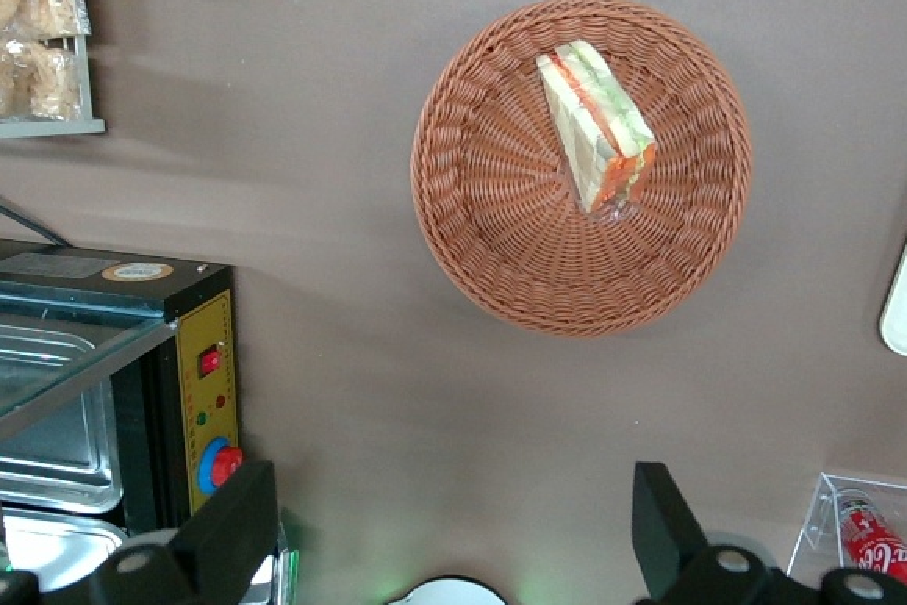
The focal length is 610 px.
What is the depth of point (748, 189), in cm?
52.5
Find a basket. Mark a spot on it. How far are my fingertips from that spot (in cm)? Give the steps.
Where the fingertips would meet: pixel (459, 471), depth ≈ 16.3 cm
Basket: pixel (554, 269), depth ≈ 59.0 cm
Forward = object depth - fingertip depth = 59.0 - 16.3 = 42.7 cm
Right of the fingertips ≈ 6.0 cm
Down from the fingertips ≈ -6.0 cm
Straight-line distance = √(forward² + right² + down²) = √(42.7² + 6.0² + (-6.0)²) = 43.5 cm
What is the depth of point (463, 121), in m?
0.556
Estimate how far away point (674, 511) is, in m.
0.122
